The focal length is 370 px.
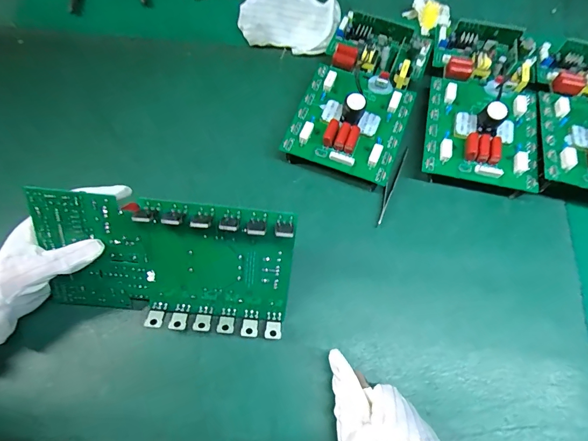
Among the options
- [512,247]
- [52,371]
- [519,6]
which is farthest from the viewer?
[519,6]

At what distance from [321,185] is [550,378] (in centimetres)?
30.2

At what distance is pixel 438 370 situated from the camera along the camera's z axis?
361 millimetres

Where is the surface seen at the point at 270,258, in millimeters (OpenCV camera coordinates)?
(-22, 36, 339)

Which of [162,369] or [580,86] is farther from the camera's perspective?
[580,86]

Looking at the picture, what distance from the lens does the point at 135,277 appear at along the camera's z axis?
1.145 ft

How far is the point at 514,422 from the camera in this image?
346 mm

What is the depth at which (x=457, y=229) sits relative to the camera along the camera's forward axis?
1.330 feet

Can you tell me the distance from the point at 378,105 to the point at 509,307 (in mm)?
264

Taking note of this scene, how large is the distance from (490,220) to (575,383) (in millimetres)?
178

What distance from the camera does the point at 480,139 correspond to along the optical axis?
1.332 ft

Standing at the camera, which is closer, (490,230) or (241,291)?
(241,291)

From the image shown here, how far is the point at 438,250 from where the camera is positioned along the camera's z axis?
39.9 centimetres

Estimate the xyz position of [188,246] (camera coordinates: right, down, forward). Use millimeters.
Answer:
(-96, 24, 333)

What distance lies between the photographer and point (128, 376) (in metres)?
0.356

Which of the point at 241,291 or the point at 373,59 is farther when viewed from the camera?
the point at 373,59

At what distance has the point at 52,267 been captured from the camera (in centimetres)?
31.1

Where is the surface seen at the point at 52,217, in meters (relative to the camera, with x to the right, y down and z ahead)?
(-0.208, -0.003, 0.316)

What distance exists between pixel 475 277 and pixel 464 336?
0.207ft

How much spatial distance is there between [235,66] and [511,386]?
0.491 meters

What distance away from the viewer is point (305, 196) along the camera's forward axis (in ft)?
1.396

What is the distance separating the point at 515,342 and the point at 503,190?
6.57 inches

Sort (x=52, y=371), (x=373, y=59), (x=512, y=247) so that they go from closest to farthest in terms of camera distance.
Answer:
(x=52, y=371) → (x=512, y=247) → (x=373, y=59)
